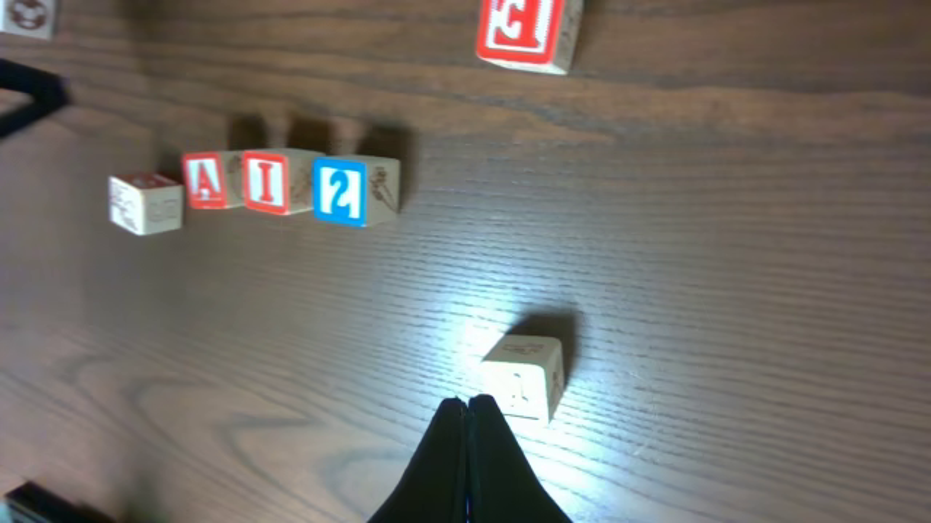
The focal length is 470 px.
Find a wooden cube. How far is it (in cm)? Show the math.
Location: (147, 196)
Edge pixels: (146, 175), (146, 234)
Apparent size = 234 − 175 = 59 px
Real size ≈ 3.8 cm
Depth = focal length × real size / apparent size = 470 × 3.8 / 59 = 30.3 cm
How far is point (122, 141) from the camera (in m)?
0.32
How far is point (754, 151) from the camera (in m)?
0.17
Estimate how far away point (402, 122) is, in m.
0.23
